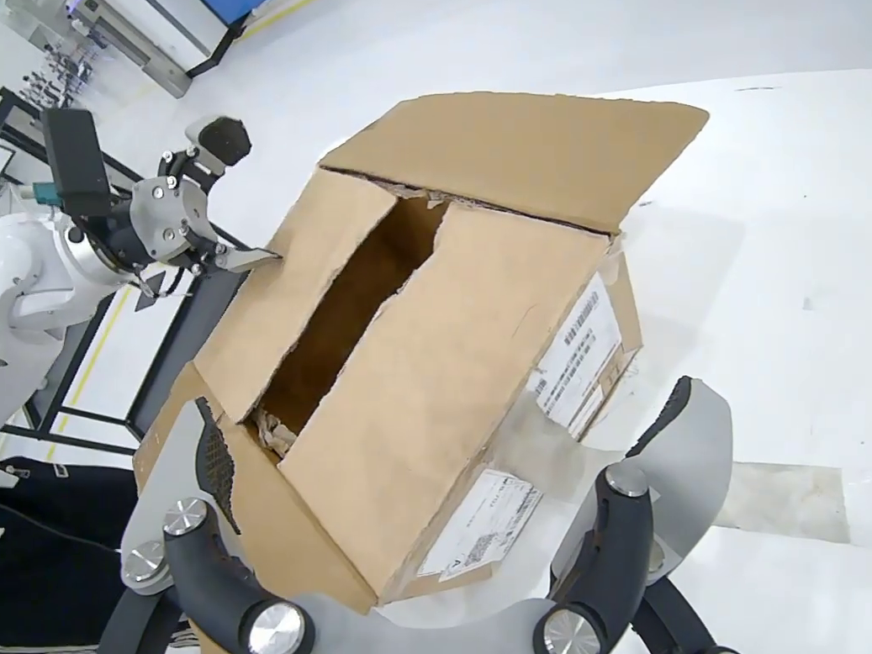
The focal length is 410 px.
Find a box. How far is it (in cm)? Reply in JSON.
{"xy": [441, 329], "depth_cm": 25.2}
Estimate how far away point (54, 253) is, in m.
0.349
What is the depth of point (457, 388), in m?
0.233
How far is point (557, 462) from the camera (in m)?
0.317
